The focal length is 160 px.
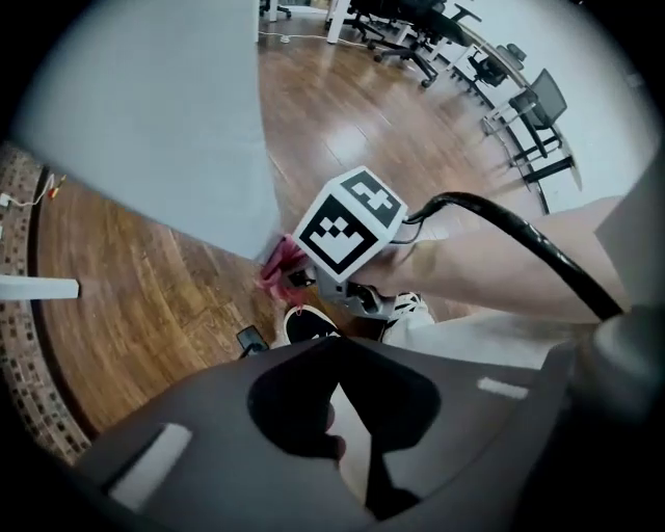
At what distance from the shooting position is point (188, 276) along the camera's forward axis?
0.977 feet

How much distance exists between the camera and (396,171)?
0.47 m

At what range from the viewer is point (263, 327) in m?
0.33

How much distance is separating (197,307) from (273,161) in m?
0.43

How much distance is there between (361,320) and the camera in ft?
1.30

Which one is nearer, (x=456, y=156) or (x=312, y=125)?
(x=312, y=125)

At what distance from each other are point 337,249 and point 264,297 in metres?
0.28

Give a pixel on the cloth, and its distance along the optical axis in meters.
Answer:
[278, 263], 0.212 meters

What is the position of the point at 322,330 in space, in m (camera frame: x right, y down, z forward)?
(-0.029, 0.156, 0.341)

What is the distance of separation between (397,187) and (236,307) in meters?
0.57

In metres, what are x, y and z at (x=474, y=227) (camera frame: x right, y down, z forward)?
(0.625, -0.161, 0.561)

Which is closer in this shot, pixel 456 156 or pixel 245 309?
pixel 245 309

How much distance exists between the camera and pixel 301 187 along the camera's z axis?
388 mm

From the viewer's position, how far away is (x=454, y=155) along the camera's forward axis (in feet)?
1.97

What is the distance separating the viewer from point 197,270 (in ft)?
1.00

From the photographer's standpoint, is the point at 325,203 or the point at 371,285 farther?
the point at 371,285

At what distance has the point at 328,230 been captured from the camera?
0.13 m

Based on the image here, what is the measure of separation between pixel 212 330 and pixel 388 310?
0.39 m
